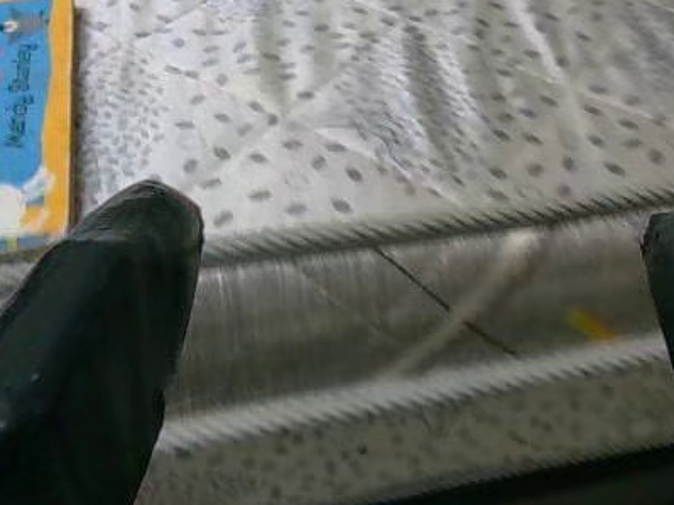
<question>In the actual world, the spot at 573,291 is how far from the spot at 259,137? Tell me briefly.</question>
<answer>Close to 14.7 cm.</answer>
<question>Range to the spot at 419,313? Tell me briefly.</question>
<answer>Roughly 27.3 cm.</answer>
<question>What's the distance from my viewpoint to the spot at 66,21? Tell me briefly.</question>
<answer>Roughly 32.9 cm.</answer>
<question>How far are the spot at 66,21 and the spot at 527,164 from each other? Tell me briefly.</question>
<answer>Around 22.8 cm.</answer>
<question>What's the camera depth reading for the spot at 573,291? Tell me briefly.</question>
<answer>Estimated at 28.1 cm.</answer>
